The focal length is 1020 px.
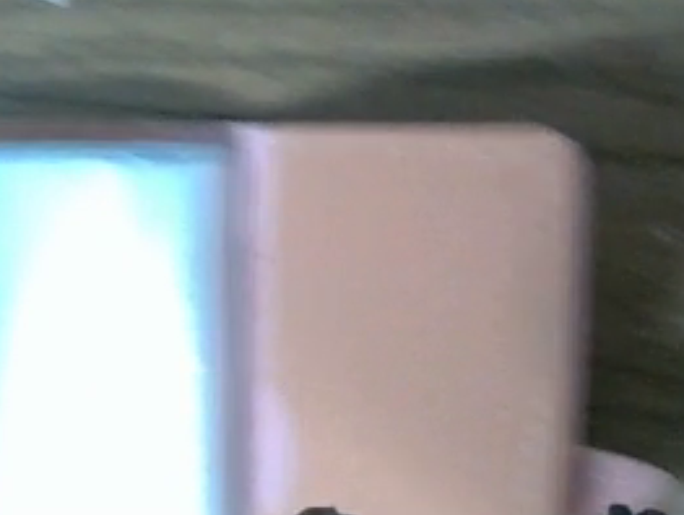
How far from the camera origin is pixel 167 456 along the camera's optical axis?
180mm

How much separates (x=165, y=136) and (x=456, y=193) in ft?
0.262

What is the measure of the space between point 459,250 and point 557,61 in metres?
0.040

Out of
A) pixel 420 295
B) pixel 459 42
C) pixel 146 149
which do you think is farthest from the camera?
pixel 146 149

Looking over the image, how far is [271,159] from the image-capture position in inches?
6.80

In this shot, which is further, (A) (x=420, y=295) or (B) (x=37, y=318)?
(B) (x=37, y=318)

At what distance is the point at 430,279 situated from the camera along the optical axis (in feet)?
0.445

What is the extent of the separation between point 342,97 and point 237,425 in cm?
5.8

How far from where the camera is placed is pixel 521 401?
0.416 ft

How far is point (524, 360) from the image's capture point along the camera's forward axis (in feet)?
0.416

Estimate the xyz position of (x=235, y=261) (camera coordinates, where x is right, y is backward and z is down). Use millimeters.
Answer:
(-18, -178, 1)

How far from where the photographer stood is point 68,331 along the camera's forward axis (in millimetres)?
182

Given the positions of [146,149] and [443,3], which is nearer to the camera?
[443,3]

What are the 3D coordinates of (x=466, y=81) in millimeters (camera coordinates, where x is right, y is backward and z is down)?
(20, -161, -28)

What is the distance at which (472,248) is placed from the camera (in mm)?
131

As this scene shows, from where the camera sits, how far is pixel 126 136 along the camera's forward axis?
0.202m

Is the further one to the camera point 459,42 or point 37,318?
point 37,318

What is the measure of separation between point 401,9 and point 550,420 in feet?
0.249

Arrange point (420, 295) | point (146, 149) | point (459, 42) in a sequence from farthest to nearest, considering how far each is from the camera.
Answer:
point (146, 149) → point (459, 42) → point (420, 295)

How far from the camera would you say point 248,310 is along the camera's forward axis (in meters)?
0.175

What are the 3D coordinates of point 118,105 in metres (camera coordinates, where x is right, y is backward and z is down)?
(-0.043, -0.202, -0.030)

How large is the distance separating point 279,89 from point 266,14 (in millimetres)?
14

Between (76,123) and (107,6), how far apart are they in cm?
2.4
